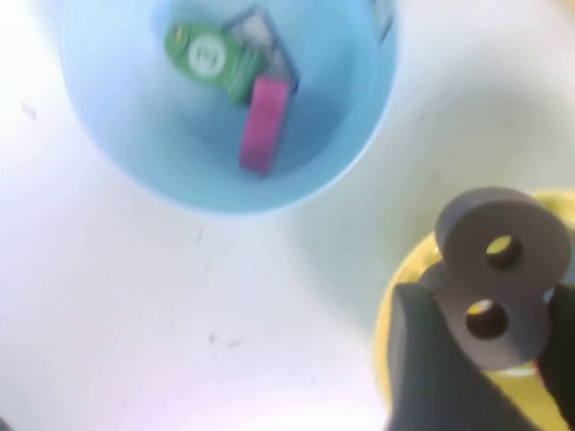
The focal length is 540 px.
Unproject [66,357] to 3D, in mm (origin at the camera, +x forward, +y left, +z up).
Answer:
(292, 114, -73)

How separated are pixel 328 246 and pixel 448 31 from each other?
102mm

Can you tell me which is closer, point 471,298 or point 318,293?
point 471,298

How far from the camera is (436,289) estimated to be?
0.394 feet

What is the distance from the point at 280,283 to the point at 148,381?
9.3 cm

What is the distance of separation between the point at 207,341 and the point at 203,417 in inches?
1.65

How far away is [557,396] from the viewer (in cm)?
11.0

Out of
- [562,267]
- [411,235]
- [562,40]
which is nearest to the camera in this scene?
[562,267]

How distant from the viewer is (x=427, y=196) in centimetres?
23.4

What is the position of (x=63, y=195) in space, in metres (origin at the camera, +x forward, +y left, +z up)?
(0.272, 0.108, 0.013)

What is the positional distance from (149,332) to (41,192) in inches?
3.50

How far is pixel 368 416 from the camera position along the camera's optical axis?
0.257 meters

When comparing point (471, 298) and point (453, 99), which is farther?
point (453, 99)

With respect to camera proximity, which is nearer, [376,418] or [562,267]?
[562,267]

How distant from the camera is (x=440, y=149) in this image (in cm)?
22.9

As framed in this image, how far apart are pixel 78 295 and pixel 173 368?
0.203ft

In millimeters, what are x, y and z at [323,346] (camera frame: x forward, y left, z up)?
(259, -21, -59)

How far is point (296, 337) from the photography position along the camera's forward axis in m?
0.260

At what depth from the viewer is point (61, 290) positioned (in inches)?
11.17

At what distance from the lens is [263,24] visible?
235mm

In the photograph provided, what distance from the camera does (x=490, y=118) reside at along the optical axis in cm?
22.3

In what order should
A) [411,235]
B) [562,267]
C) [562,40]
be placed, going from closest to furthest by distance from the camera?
1. [562,267]
2. [562,40]
3. [411,235]

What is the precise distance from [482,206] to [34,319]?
0.254m
